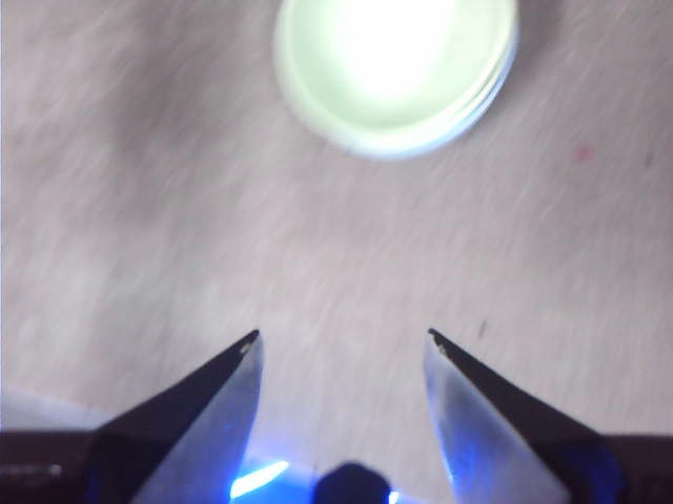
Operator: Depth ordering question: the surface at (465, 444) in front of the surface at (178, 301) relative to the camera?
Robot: yes
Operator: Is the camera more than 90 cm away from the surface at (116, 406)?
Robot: no
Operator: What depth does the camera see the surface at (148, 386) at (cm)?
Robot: 40.2 cm, roughly.
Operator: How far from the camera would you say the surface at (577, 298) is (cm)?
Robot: Close to 30.0 cm.
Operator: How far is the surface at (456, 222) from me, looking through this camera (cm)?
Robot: Maybe 33.0 cm.
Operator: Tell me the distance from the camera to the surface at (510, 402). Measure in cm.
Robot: Roughly 7.9 cm.
